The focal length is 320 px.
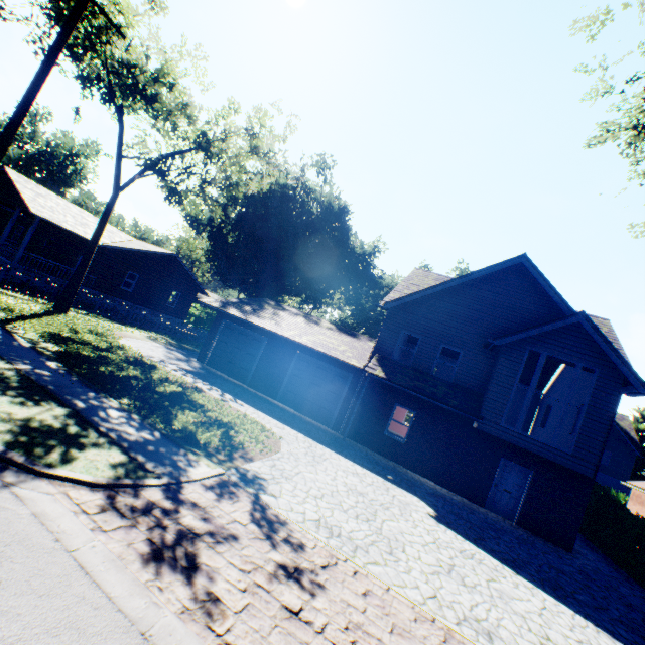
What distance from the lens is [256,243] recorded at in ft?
141

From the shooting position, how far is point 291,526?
6207 mm

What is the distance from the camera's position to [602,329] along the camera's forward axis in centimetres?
1703

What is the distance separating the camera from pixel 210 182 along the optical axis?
67.0 ft

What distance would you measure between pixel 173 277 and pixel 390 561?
30482 mm

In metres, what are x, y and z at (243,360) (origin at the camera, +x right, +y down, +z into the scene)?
(-4.68, 2.24, 19.09)

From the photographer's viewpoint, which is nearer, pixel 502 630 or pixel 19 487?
pixel 19 487

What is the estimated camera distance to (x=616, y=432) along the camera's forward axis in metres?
37.0

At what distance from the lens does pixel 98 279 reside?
81.7 feet

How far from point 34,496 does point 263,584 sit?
3.29m

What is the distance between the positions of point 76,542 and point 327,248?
44.6m

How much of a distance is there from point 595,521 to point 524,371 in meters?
9.28

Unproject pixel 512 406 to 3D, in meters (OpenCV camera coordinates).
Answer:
(13.42, 5.94, 22.78)

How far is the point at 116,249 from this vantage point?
998 inches

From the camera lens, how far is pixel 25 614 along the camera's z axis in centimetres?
295

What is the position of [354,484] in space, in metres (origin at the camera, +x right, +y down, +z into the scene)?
(0.98, 5.01, 9.99)

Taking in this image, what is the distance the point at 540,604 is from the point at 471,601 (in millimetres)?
2539

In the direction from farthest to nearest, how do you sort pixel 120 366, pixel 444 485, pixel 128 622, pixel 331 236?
pixel 331 236 > pixel 444 485 > pixel 120 366 > pixel 128 622

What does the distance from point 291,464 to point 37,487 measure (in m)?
6.13

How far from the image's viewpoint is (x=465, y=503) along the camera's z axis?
13.2 m

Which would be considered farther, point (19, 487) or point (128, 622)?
point (19, 487)

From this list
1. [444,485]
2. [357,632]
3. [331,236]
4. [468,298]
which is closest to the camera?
[357,632]
